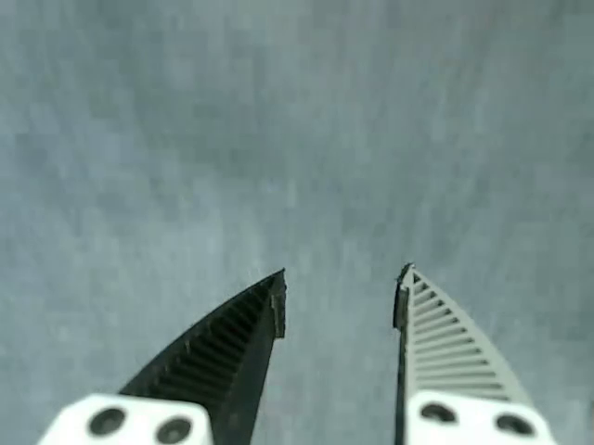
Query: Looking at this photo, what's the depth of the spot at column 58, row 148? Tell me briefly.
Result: Looks like 165 mm.
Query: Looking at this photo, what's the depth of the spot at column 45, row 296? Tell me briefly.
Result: Looks like 167 mm.
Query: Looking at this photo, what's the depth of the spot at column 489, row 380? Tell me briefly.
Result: Looks like 84 mm.
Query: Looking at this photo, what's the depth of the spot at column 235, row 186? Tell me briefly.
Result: Looks like 168 mm.
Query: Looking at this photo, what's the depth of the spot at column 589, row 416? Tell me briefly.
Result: Looks like 170 mm.
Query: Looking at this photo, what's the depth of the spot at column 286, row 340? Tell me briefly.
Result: Looks like 170 mm.
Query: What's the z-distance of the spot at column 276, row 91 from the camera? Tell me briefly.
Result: Looks like 167 mm.
